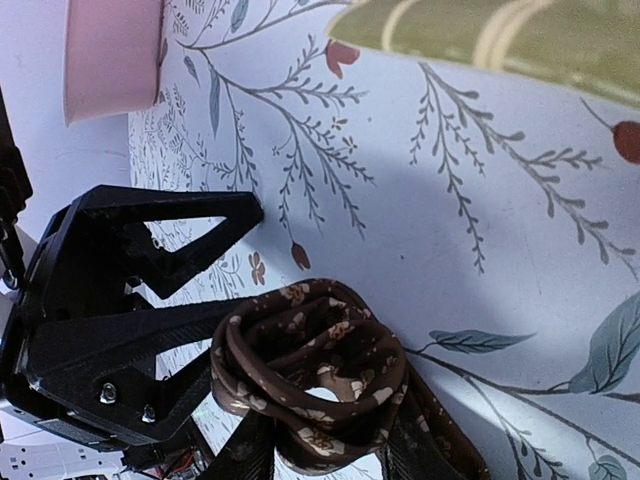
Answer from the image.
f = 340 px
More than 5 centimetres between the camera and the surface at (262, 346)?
yes
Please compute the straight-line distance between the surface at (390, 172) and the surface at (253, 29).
9.3 centimetres
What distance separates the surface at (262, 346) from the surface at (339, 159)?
5.9 centimetres
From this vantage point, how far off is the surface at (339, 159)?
10.2 centimetres
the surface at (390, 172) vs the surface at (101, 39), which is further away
the surface at (101, 39)
